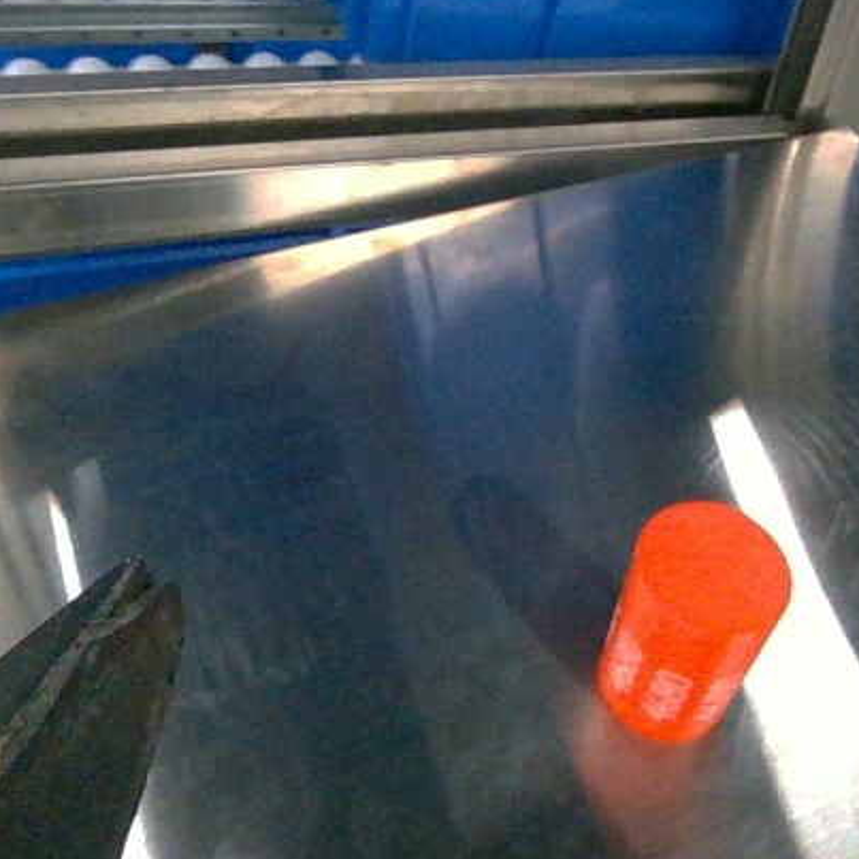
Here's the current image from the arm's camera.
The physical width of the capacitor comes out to 4 cm.
